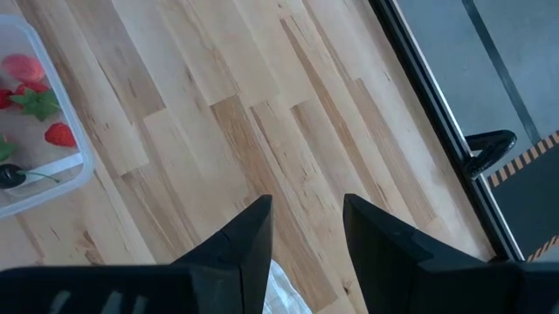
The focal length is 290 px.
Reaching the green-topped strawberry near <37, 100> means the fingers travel 257 mm to the left, 11 mm up and 186 mm forward.
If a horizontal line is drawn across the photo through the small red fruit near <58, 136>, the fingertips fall below it.
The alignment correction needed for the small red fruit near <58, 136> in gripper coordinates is 244 mm to the left and 25 mm down.
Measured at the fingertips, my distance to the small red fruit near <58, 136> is 306 mm.
